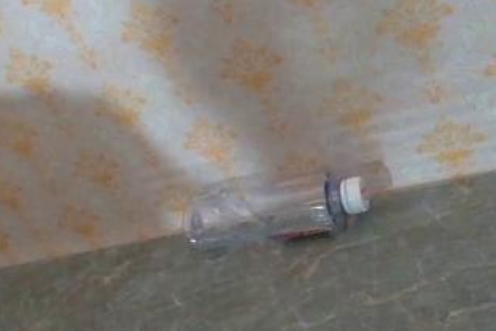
Wedging a spacer between the bottle at (259, 207) and the white cap at (352, 188), should it be placed just right or left of the white cap at (352, 188) in the image?
Answer: left
To place a cup beside the bottle at (259, 207) on the side away from the white cap at (352, 188), should it go left or right of the bottle at (259, 207) in the image?
Answer: left
